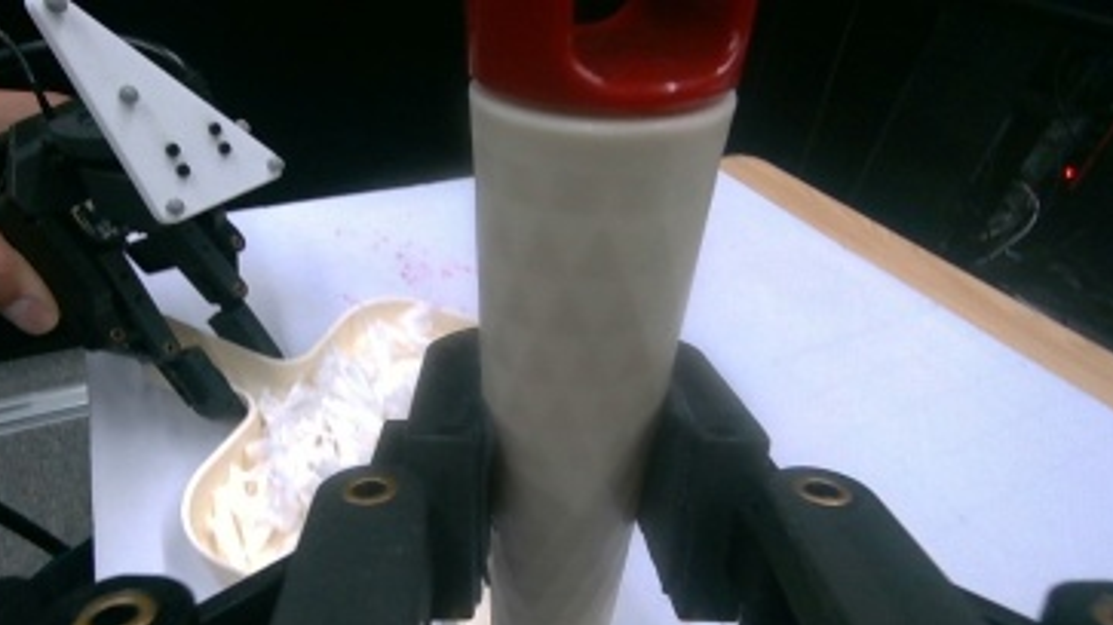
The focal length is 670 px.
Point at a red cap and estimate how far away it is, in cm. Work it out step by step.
Location: (651, 59)
Edges: (470, 58), (743, 58)
Size in pixels = 743 - 470 = 273 px
Physical size ≈ 2.5 cm
Depth = focal length · physical size / size in pixels = 670 · 2.5 / 273 = 6.1 cm
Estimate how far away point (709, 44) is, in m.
0.061
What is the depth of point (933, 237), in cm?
144.3
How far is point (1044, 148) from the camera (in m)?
1.543
